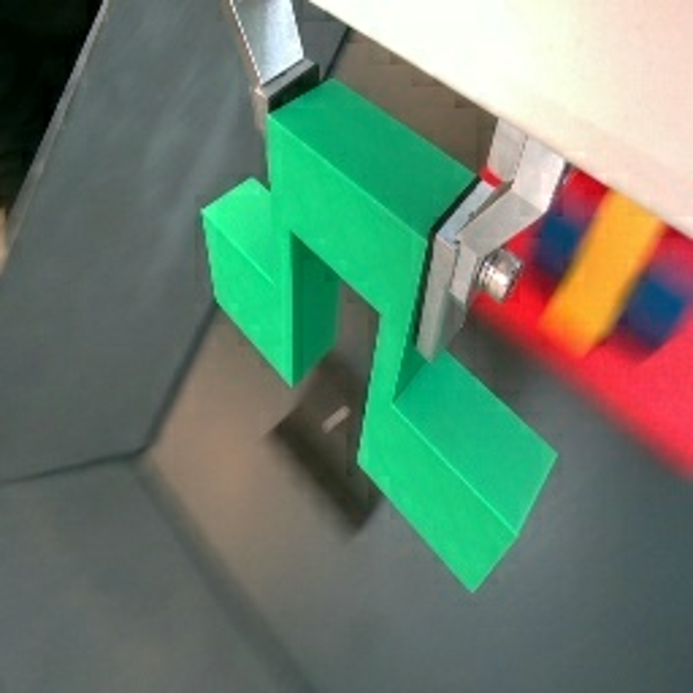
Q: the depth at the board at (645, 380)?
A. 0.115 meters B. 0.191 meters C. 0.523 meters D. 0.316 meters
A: D.
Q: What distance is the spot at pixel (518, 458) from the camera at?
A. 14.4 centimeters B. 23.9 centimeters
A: A.
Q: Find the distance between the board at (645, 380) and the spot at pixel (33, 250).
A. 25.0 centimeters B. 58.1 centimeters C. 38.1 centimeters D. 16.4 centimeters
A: B.
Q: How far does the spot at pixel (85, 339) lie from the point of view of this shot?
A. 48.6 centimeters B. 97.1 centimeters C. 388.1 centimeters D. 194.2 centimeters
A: A.
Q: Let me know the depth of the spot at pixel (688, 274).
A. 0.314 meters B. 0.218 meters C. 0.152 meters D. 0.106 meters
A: A.
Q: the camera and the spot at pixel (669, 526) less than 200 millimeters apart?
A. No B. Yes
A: A.
